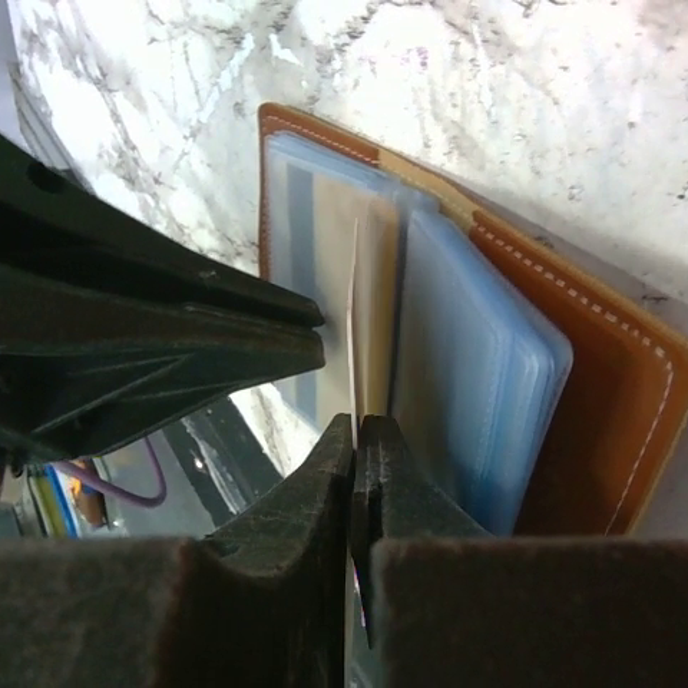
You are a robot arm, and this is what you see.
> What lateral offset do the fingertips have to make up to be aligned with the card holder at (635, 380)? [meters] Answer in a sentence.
The lateral shift required before the jaws line up with the card holder at (635, 380) is 0.048 meters right.
